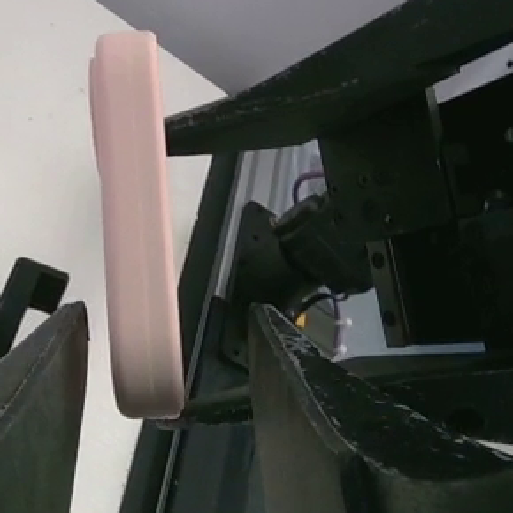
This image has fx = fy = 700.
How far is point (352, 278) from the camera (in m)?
0.57
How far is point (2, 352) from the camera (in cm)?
24.3
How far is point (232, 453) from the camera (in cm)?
54.7
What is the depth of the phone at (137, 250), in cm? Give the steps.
Real size ≈ 7.8 cm
Edges: (121, 33), (151, 417)
Size in the image = √((151 − 121)² + (417 − 33)²) = 385 px
Distance = focal length × real size ÷ size in the image = 700 × 7.8 ÷ 385 = 14.2 cm
